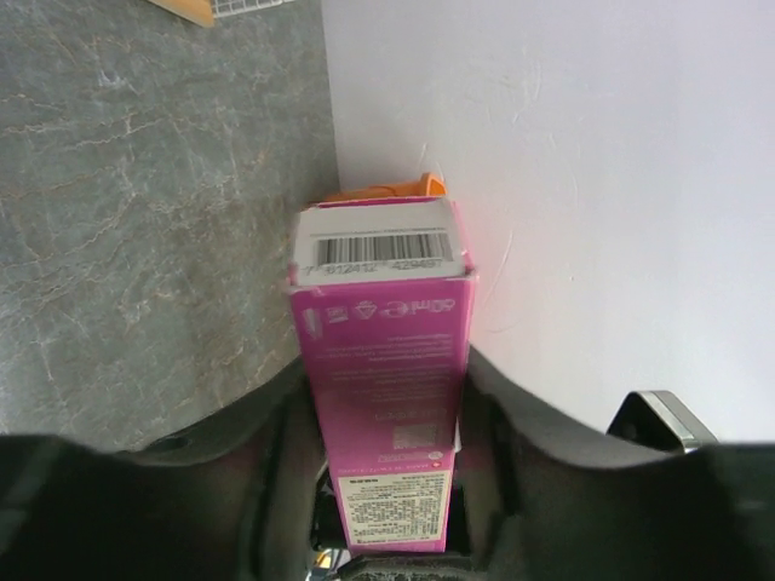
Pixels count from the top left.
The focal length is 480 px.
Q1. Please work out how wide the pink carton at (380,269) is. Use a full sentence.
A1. A grasp on the pink carton at (380,269) requires a jaw opening of about 36 millimeters.

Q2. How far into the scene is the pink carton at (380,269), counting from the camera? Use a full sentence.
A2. From the lens, the pink carton at (380,269) is about 94 millimeters away.

